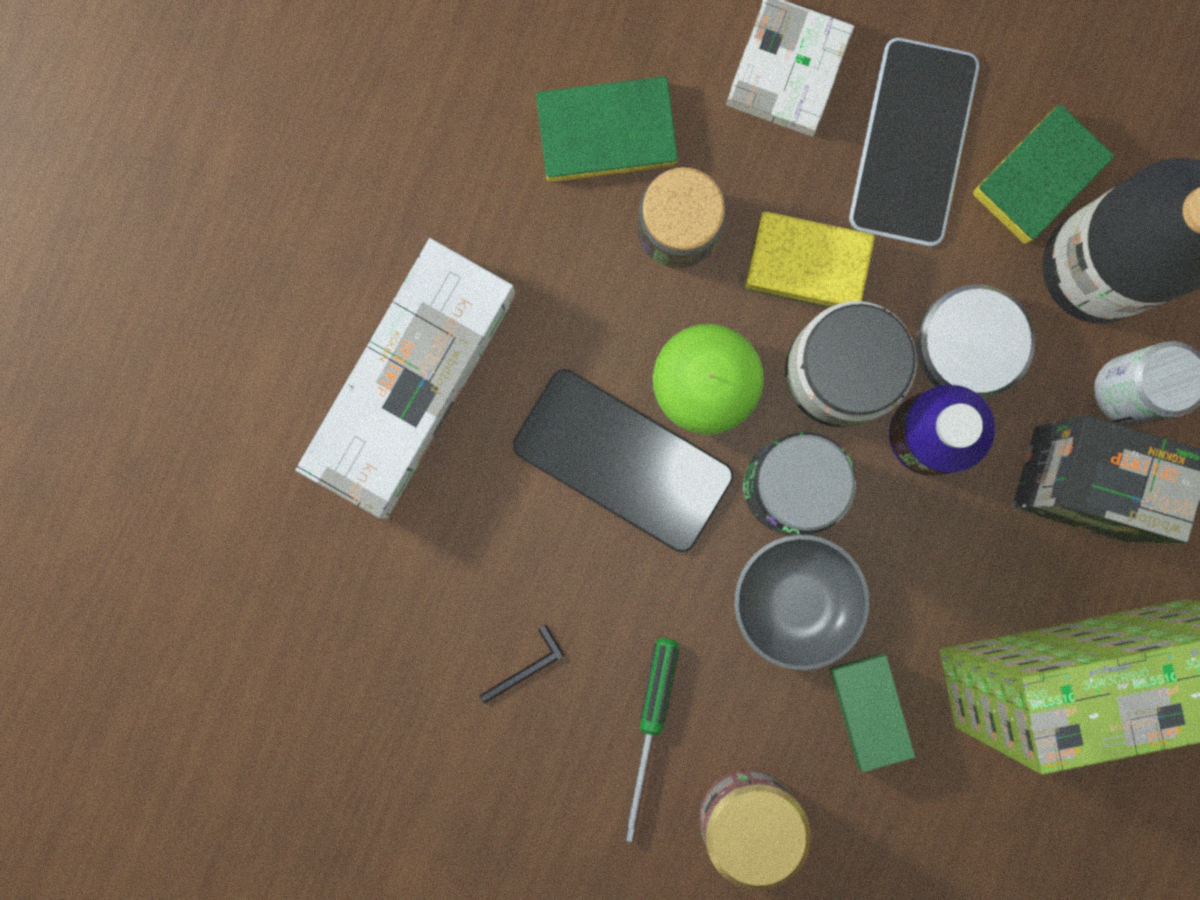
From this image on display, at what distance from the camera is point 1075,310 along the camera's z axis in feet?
5.469

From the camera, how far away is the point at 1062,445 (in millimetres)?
1563

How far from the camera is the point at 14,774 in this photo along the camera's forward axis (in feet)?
5.507

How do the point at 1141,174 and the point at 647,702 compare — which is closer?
the point at 1141,174

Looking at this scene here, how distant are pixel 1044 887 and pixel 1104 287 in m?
0.461

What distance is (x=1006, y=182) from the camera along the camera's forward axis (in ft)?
5.460

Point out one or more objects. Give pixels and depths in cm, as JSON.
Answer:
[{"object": "jar", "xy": [681, 217], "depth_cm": 158.8}, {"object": "phone", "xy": [623, 460], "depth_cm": 168.0}]

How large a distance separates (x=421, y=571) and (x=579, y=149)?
13.36 inches

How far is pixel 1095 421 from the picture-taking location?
4.963ft

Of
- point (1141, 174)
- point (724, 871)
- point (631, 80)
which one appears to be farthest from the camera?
point (631, 80)

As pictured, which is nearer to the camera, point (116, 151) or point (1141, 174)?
point (1141, 174)

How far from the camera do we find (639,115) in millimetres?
1673

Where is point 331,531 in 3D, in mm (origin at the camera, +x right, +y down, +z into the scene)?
(-203, 62, 1686)

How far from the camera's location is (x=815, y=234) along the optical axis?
165.4cm

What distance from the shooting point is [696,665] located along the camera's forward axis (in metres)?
1.683

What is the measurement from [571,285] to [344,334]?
17.6 cm

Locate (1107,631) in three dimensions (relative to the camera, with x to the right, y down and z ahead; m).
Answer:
(0.353, 0.126, 1.550)

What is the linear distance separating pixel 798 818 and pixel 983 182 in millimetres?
491
